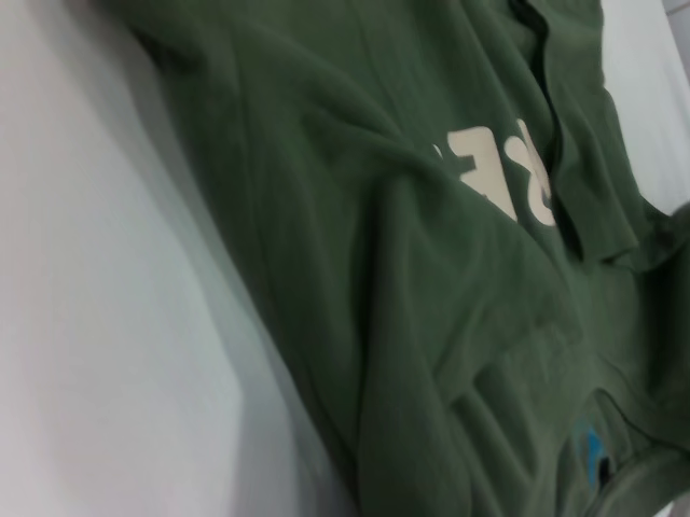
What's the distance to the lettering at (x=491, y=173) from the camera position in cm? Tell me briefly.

Estimated at 31 cm.

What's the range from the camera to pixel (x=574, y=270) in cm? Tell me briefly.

Estimated at 36 cm.

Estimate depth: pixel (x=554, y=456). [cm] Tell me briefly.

30 cm.

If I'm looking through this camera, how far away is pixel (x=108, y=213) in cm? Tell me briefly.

Looks like 16 cm.

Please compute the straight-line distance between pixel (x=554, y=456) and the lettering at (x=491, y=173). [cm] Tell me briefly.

Straight line: 13 cm.

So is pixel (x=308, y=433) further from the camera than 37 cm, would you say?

No.

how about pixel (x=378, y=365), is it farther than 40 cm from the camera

No.

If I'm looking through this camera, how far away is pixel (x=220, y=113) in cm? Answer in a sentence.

It's about 17 cm away.

